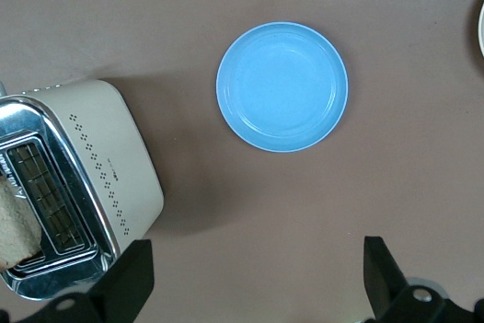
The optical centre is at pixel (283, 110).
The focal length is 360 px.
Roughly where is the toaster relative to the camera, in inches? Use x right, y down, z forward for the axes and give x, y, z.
(-9.1, 2.1, 17.5)
